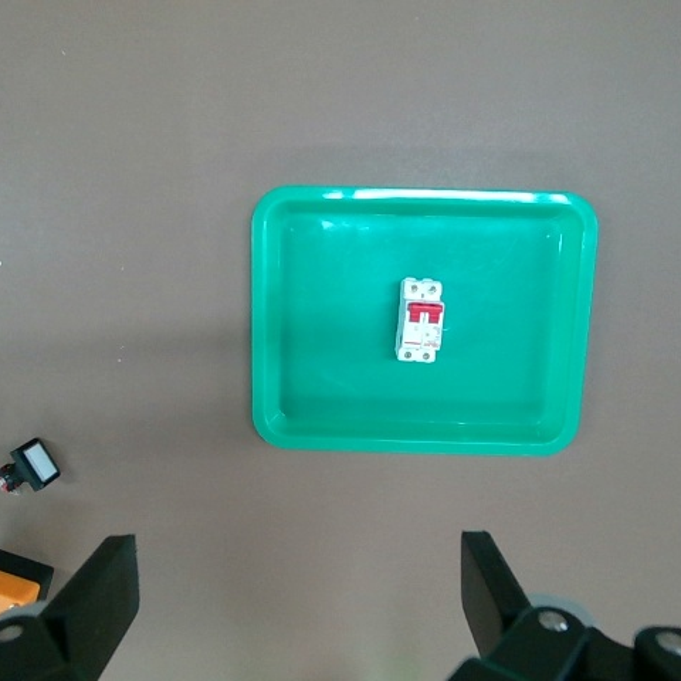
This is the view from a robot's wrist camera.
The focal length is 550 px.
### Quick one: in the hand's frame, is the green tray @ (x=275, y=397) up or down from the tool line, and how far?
down: 1.8 inches

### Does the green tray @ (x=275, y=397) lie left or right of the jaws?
left

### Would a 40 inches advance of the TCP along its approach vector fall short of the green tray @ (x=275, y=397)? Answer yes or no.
no

